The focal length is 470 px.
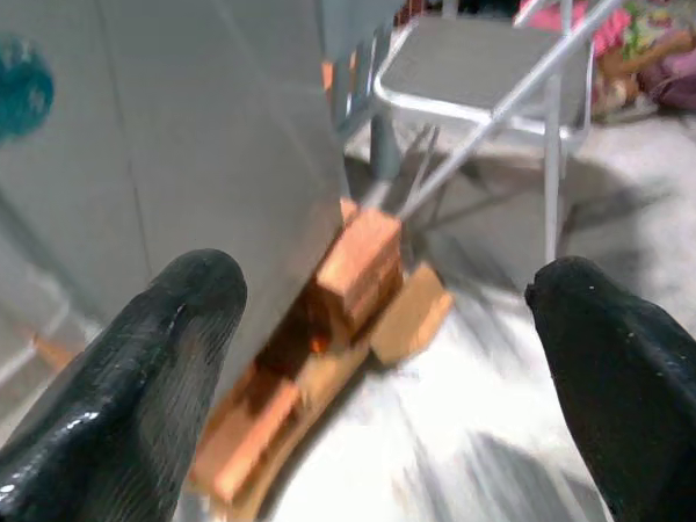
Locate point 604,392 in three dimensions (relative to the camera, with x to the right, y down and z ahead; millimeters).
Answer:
(42, 21, 76)

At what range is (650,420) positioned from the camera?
66 mm

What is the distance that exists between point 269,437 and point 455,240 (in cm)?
58.0

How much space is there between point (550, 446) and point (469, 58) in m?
0.689

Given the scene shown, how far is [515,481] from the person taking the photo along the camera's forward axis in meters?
0.750

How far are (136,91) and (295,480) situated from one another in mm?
642

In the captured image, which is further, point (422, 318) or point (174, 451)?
point (422, 318)

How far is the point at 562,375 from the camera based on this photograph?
90mm

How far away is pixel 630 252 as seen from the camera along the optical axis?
0.993 meters

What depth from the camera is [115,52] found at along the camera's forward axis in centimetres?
35.0

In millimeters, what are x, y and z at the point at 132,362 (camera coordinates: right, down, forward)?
(-28, 13, 60)

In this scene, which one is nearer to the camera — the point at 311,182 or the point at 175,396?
the point at 175,396

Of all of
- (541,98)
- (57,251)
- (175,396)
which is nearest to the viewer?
(175,396)

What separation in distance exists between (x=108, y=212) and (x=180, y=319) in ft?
1.219

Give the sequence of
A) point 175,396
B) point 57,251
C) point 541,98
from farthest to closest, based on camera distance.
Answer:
point 541,98 → point 57,251 → point 175,396

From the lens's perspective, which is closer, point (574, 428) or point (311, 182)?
point (574, 428)

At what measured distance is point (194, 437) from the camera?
79 millimetres

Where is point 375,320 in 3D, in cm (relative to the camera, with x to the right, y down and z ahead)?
(5.2, 11.4, 89.4)

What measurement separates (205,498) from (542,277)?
80.0 centimetres

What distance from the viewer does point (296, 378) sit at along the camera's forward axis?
85.9 cm

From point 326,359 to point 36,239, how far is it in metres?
0.597

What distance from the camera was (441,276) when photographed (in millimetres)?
997

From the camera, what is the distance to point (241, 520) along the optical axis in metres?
0.708
